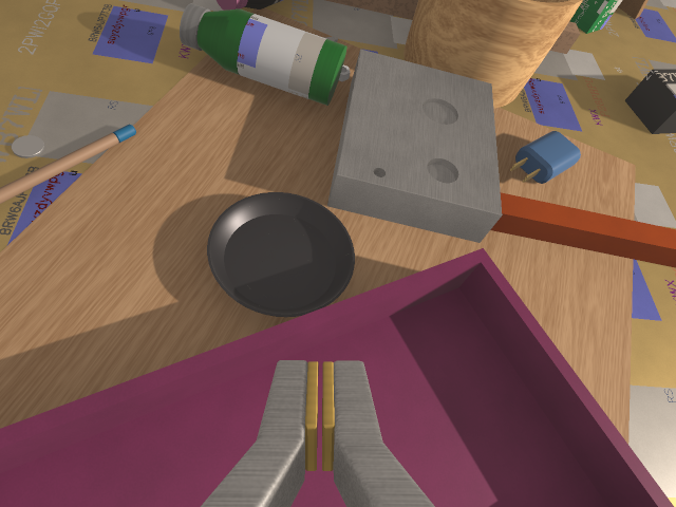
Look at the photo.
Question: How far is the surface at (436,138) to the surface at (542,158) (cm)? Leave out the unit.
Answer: 9

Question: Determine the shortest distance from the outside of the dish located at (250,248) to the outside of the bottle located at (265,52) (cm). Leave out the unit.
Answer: 9

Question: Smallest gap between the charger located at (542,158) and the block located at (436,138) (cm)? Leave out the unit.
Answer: 2

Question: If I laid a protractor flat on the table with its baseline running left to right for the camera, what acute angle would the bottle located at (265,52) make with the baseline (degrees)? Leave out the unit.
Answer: 15

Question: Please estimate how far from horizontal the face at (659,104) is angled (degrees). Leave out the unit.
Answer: 90

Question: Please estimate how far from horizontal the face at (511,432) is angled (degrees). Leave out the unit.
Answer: 0

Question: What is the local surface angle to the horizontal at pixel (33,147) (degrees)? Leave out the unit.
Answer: 1

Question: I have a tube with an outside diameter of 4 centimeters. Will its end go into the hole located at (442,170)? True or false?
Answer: false

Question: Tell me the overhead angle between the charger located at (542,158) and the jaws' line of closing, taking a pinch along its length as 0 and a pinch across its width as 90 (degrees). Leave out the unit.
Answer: 38

